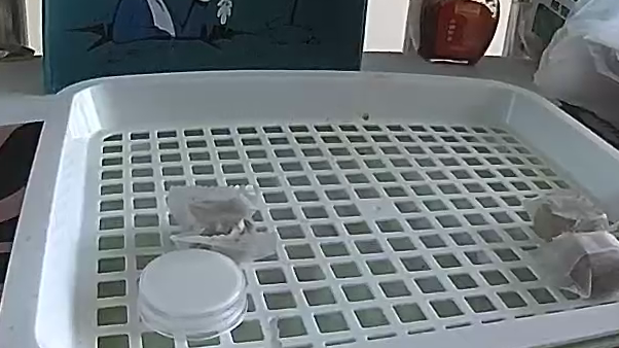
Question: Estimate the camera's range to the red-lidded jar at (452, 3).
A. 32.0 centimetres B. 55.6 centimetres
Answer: B.

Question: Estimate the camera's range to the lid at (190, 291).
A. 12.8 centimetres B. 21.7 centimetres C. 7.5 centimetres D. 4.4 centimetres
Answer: B.

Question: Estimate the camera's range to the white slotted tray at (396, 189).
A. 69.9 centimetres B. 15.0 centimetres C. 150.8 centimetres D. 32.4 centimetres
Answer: D.

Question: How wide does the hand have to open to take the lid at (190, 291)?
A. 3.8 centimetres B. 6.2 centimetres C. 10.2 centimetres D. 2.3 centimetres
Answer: A.

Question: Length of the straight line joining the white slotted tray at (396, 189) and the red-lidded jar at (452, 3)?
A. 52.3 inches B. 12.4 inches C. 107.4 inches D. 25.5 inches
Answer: B.

